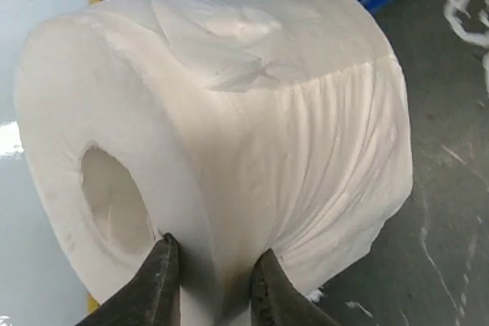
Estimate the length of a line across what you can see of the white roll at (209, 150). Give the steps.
True size ~ 14.1 cm
Opposite edges: (51, 220), (400, 68)
Size in the image = sqrt((400 - 51)**2 + (220 - 68)**2) = 381 px
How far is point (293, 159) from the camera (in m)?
0.14
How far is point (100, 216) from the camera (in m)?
0.17
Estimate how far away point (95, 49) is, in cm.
13.3
